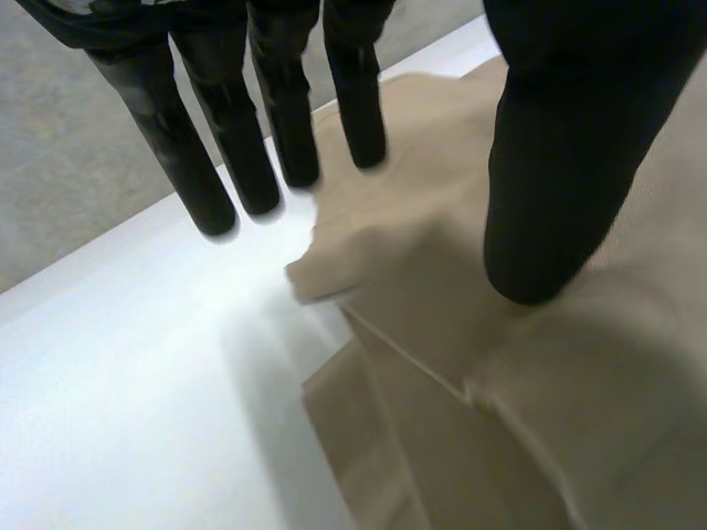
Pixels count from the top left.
What's the depth to the spot at (239, 455) in centimetres? No need to be exact. Digits only.
19
What's the depth to the spot at (130, 328) in centimetres? No need to be exact. Digits only.
32
What's the depth to the spot at (46, 272) in centimetres? No need to be exact. Digits only.
57
What's the depth to the spot at (152, 370) in centimetres? No need to be exact. Digits only.
27
What's the depth to the spot at (158, 389) in centimetres? No need to be exact. Digits only.
25
